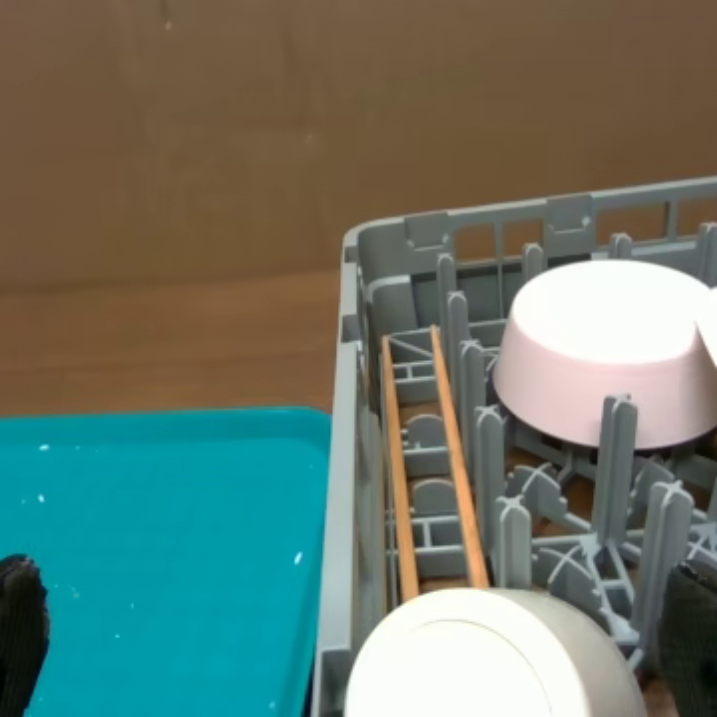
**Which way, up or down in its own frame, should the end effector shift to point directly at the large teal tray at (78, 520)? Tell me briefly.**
Shift down.

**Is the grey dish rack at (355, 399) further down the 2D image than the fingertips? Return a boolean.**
False.

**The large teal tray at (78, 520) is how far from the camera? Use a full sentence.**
The estimated depth of the large teal tray from the camera is 369 millimetres.

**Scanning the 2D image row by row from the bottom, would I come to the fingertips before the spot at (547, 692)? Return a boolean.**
False.

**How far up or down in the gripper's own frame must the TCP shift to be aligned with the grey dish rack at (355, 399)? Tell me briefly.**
The gripper should go 53 millimetres down.

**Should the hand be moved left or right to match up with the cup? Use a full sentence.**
With respect to the fingers, the cup is located on the right.

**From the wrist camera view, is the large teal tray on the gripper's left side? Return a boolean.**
True

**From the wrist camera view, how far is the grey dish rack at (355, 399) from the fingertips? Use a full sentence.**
The grey dish rack is located 167 millimetres from the end effector's fingertips.

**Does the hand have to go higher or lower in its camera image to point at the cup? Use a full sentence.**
For the fingers to point right at the cup, the wrist-cam view says move down.

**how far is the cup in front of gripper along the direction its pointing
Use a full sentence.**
In the pointing direction, the distance still to close between the jaws and the cup is 27 millimetres.

